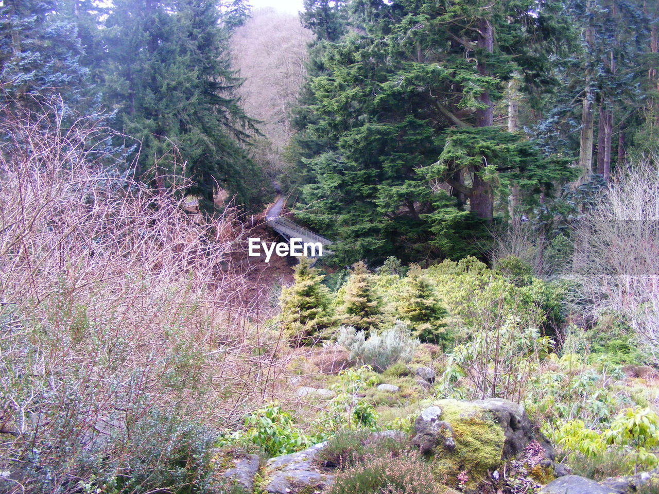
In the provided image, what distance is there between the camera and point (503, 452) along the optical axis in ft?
10.8

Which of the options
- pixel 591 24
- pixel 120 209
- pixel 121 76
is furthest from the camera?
pixel 121 76

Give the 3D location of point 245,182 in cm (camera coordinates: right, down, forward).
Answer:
(-367, -281, 2217)

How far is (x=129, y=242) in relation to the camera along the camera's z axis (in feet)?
16.4

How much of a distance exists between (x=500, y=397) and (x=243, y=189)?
1824 cm

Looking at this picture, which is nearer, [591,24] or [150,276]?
[150,276]

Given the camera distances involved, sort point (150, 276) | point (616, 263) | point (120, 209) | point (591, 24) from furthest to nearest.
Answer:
1. point (591, 24)
2. point (616, 263)
3. point (120, 209)
4. point (150, 276)

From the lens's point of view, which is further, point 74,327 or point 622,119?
point 622,119

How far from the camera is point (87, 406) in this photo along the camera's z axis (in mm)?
2633

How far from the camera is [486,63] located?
595 inches

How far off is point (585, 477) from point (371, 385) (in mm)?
3918

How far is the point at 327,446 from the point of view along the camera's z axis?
349cm

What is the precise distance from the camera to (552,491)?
2908 mm

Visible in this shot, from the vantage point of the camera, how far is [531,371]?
455cm

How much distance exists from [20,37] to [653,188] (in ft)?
55.5

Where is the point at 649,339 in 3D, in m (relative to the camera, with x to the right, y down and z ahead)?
(5.04, 1.46, 7.93)

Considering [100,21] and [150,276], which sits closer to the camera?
[150,276]

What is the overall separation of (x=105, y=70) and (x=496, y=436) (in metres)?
21.4

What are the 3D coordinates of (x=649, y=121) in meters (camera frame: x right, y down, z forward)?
(11.66, -4.58, 18.38)

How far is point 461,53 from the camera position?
649 inches

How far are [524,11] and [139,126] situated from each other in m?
13.5

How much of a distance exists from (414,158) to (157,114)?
425 inches

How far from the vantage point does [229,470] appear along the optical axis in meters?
3.24
